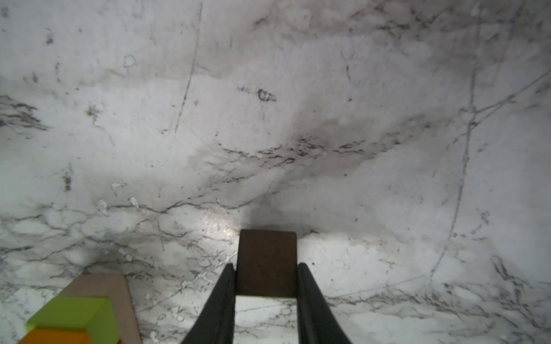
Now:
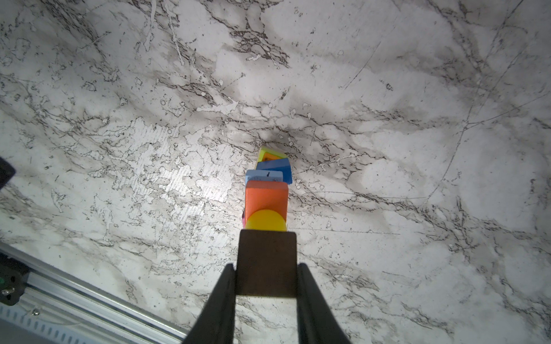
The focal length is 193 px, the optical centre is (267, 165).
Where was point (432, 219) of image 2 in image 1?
[452, 306]
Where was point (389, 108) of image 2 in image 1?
[284, 138]
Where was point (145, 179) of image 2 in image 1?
out of view
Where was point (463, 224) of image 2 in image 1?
[520, 299]
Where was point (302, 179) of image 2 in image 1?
[179, 305]
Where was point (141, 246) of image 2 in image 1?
out of view
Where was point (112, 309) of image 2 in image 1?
out of view
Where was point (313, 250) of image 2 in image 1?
out of view
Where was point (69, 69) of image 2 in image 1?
out of view
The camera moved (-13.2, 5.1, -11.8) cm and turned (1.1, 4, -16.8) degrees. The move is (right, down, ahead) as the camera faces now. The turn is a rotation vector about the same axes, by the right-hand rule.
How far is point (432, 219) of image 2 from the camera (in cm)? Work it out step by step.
Match in image 1: (452, 306)
Lens distortion: small, but non-square pixels can throw off triangulation
Depth by eye ~ 24.6 cm
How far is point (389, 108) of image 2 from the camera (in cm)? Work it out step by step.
Match in image 1: (284, 138)
Lens distortion: small
With the camera's turn undone = (284, 138) rotated by (-1.1, -4, 16.8) degrees = (277, 146)
Shift in x = 277 - 389 = -112 px
Pixels from centre = 277 - 267 = 10 px
Depth = (focal length * move right - pixels from centre * move ahead) / shift = (193 * (-13.2) - 10 * (-11.8)) / (-112) = (-2547.6 - (-118)) / (-112) = -2429.6 / (-112) = 21.7 cm
